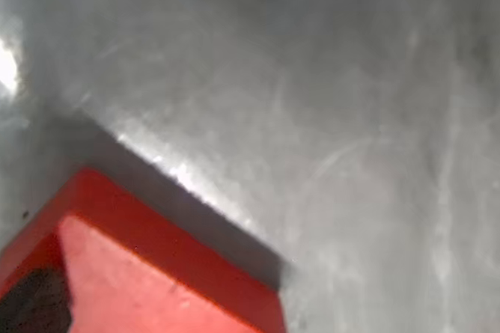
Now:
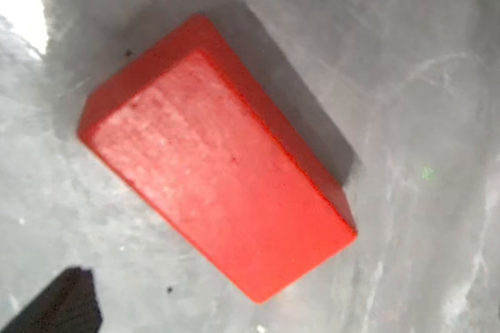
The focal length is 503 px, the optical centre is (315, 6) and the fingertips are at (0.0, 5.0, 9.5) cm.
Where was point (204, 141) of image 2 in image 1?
[103, 291]
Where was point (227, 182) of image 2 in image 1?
[136, 326]
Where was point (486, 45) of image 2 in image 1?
[389, 126]
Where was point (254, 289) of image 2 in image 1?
out of view
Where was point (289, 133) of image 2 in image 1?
[199, 259]
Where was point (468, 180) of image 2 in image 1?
[412, 257]
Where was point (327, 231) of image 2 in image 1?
out of view
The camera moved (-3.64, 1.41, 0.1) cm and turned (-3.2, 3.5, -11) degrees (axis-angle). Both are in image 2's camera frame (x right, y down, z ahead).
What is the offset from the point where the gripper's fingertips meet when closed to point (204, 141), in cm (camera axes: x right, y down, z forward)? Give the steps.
Match in image 1: (103, 291)
Lens distortion: small
Without the rotation = (103, 291) rotated by (3.2, -3.5, 11) degrees = (24, 215)
Parallax in x = 24 - 204 = -180 px
Pixels from centre = 24 - 315 = -291 px
Depth = (focal length × move right - pixels from centre × move ahead) / parallax = (503 × (-3.64) - (-291) × 0.1) / (-180) = (-1830.92 - (-29.1)) / (-180) = -1801.82 / (-180) = 10.0 cm
Right of the camera ≈ -2.2 cm
Down from the camera ≈ 2.5 cm
From the fingertips = (right, down, depth) - fingertips = (-2.2, 2.5, 10.0) - (0.0, 5.0, 9.5) = (-2.2, -2.5, 0.5) cm
Between the fingers? no
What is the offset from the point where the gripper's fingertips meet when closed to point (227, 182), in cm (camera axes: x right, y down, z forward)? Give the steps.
Match in image 1: (136, 326)
Lens distortion: small
Without the rotation = (136, 326) rotated by (3.2, -3.5, 11) degrees = (51, 254)
Parallax in x = 51 - 227 = -176 px
Pixels from centre = 51 - 315 = -264 px
Depth = (focal length × move right - pixels from centre × move ahead) / parallax = (503 × (-3.64) - (-264) × 0.1) / (-176) = (-1830.92 - (-26.4)) / (-176) = -1804.52 / (-176) = 10.3 cm
Right of the camera ≈ -1.8 cm
Down from the camera ≈ 3.3 cm
From the fingertips = (right, down, depth) - fingertips = (-1.8, 3.3, 10.3) - (0.0, 5.0, 9.5) = (-1.8, -1.7, 0.8) cm
Between the fingers? maybe
